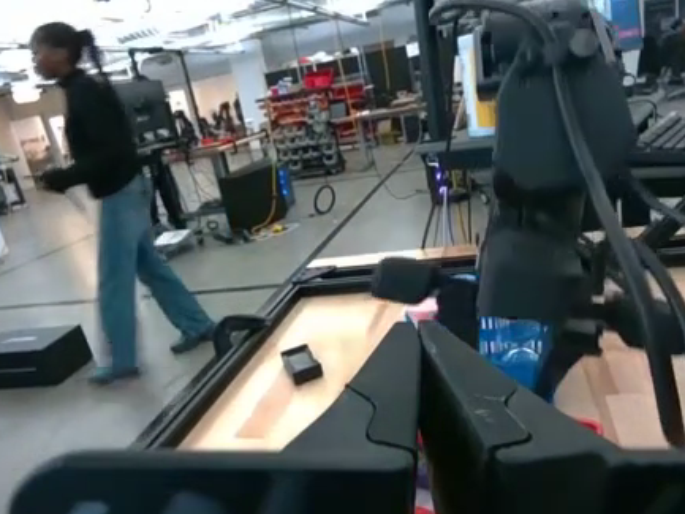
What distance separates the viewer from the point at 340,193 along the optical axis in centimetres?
541.5

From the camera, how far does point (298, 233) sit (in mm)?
4424

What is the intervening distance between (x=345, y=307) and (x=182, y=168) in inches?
192.87

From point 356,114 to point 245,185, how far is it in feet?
5.244

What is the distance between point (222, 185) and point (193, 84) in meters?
1.538

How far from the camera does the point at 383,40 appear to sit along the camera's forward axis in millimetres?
5327

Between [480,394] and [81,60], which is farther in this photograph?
[81,60]

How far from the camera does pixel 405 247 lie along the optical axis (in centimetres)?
355.9

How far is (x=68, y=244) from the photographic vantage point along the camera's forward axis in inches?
217.13

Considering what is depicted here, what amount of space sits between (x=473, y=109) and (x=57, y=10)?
5432 millimetres

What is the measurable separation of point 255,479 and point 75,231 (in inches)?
254.42

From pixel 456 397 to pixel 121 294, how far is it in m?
2.544

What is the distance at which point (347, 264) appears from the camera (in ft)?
2.898

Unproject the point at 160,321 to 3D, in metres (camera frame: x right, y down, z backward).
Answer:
(-1.101, 0.394, -3.178)

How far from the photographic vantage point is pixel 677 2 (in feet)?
13.779

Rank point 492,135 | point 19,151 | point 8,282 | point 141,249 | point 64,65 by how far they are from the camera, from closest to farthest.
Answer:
point 492,135
point 64,65
point 141,249
point 8,282
point 19,151

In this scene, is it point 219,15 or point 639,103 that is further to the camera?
point 219,15

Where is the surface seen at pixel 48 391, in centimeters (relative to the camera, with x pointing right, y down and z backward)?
(-145.4, 66.6, -260.8)

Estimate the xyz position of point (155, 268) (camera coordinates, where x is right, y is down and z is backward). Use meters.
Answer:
(-0.902, 0.054, -2.537)

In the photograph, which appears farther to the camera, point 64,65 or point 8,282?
point 8,282

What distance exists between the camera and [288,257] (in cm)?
387.9

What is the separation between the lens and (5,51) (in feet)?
17.302

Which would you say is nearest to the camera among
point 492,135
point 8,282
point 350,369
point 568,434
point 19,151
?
point 568,434
